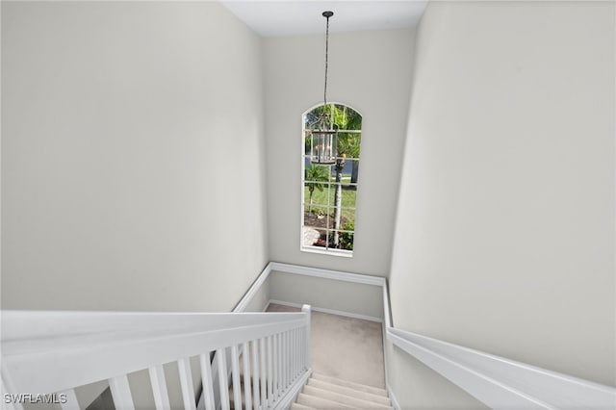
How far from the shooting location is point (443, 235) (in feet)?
4.89

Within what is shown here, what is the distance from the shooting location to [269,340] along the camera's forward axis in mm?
1509

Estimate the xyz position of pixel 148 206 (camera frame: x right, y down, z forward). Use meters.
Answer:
(-1.08, 0.01, 1.91)

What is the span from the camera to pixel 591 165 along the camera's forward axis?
584mm

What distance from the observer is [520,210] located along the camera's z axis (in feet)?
2.63

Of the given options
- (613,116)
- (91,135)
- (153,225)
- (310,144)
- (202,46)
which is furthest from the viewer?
(310,144)

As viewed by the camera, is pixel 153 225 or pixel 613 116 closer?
pixel 613 116

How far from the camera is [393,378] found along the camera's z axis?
279cm

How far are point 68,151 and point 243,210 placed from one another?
6.88 ft

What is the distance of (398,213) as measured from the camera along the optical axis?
3.40 metres

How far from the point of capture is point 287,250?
174 inches

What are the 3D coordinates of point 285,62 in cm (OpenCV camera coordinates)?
(-29, -182, 356)

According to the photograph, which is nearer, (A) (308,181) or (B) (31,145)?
(B) (31,145)

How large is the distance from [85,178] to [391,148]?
3.12m

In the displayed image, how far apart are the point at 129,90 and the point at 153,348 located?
167 centimetres

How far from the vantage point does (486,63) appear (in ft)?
3.58

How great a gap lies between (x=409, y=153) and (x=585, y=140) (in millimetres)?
2395

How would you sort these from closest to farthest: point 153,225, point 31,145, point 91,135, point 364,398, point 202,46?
1. point 31,145
2. point 91,135
3. point 153,225
4. point 202,46
5. point 364,398

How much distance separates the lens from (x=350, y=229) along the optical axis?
4.30m

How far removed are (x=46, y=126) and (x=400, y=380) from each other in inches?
114

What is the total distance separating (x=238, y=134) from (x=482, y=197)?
2.60 metres

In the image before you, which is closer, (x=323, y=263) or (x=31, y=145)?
(x=31, y=145)

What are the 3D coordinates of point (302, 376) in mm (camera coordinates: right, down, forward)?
(-51, 1662, 2711)
